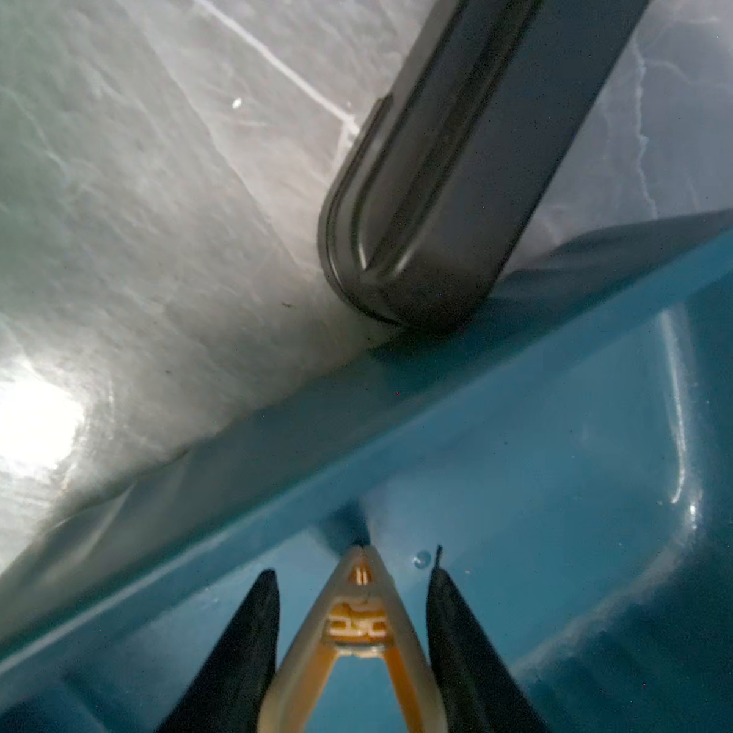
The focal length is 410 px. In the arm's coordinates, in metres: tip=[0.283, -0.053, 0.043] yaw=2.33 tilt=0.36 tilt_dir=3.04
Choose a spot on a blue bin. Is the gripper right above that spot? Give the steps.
Blue bin: at (666, 454)
Going straight down, the gripper lands at: (357, 591)
Gap right in the picture ~ 0.128 m
Gap up in the picture ~ 0.003 m
Picture right, in the arm's axes = (cos(yaw), sin(yaw)) = (cos(2.33), sin(2.33)) = (-0.688, 0.725)
Picture up, in the arm's axes = (-sin(yaw), cos(yaw)) = (-0.725, -0.688)
Move = gap right * picture right + gap up * picture up = 0.128 * (-0.688, 0.725) + 0.003 * (-0.725, -0.688) = (-0.090, 0.091) m
New position = tip + move = (0.283, -0.053) + (-0.090, 0.091) = (0.193, 0.038) m
Length of the move = sqrt((-0.090)**2 + 0.091**2) = 0.128 m
Lined up (within 0.02 m)? 0.128 >= 0.02, so no
